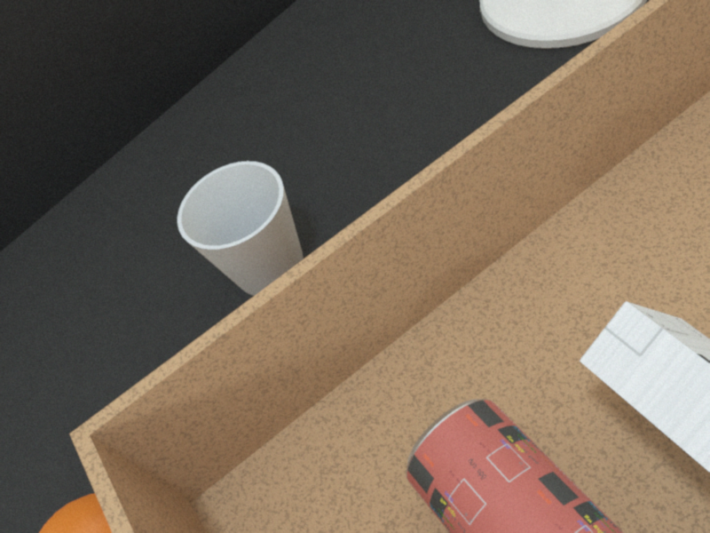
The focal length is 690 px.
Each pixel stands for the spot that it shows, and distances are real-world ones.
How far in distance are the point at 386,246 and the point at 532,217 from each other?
0.440ft

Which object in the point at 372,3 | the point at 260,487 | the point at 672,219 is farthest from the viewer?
the point at 372,3

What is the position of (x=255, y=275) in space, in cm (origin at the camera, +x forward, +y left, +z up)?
(50.8, 7.4, -0.7)

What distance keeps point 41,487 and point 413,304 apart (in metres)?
0.297

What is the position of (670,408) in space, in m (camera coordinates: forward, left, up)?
(0.322, -0.148, -0.066)

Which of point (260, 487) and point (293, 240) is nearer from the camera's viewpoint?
point (260, 487)

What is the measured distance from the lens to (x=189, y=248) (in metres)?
0.592

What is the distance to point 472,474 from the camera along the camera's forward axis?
1.135ft

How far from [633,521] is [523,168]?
21.9cm

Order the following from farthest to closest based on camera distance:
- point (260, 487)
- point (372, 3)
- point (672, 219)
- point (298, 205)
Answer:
point (372, 3) → point (298, 205) → point (672, 219) → point (260, 487)

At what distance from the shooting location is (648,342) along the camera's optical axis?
333mm

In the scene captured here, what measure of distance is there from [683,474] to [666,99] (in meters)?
0.270

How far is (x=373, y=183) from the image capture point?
1.895 feet

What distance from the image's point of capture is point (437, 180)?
40.4 cm

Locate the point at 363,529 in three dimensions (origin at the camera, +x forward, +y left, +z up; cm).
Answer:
(41.0, -0.5, -15.7)

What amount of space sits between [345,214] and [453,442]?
25.4 cm

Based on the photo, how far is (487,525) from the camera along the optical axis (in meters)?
0.334

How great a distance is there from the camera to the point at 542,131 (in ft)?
1.431

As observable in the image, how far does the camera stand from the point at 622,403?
1.352 ft

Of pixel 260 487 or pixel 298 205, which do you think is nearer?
pixel 260 487

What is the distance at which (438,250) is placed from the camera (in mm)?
446

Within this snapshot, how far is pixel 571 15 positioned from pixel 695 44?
0.153 meters
